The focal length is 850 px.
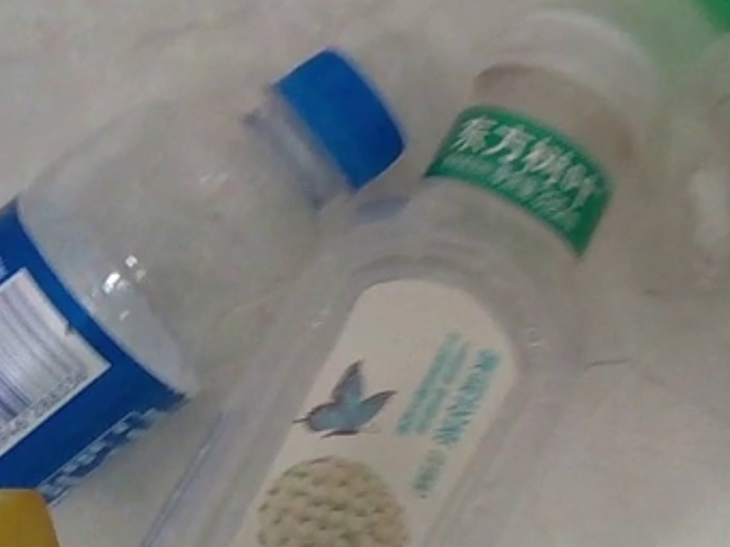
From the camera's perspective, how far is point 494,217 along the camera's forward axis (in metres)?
0.16

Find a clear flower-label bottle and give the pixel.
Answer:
(363,515)

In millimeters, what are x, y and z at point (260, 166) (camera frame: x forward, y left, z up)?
(220, 26, 28)

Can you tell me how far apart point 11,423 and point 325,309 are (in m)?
0.06

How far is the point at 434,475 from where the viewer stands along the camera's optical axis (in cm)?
14.5

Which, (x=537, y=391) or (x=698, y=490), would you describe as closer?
(x=537, y=391)

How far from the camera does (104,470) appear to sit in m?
0.21

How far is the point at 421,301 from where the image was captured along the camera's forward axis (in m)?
0.15

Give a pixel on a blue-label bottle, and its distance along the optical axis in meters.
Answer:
[9, 344], 0.159 meters

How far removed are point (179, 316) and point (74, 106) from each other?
0.06 meters

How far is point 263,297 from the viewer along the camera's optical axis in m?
0.21

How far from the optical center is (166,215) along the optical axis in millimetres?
221

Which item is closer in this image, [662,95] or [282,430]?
[282,430]

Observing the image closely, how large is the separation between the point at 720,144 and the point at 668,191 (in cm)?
5.1

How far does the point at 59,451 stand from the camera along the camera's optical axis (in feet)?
0.55

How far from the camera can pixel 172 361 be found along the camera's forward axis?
173mm

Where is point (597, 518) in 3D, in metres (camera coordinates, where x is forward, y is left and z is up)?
(0.195, -0.054, -0.057)

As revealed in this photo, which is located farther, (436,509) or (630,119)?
(630,119)

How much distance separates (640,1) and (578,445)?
0.12 meters
